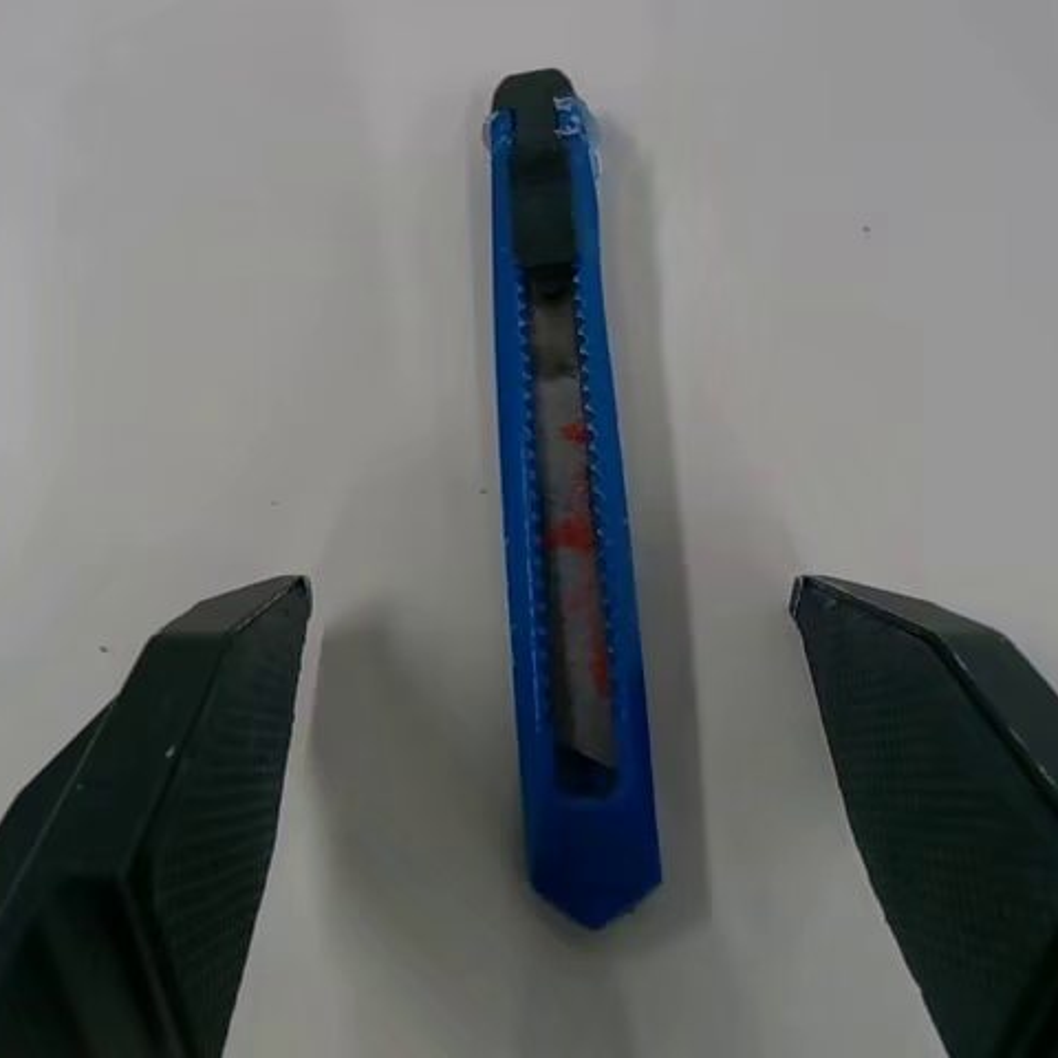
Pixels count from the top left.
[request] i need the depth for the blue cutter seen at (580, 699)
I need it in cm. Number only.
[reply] 10.2
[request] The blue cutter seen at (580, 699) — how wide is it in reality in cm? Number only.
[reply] 1.5
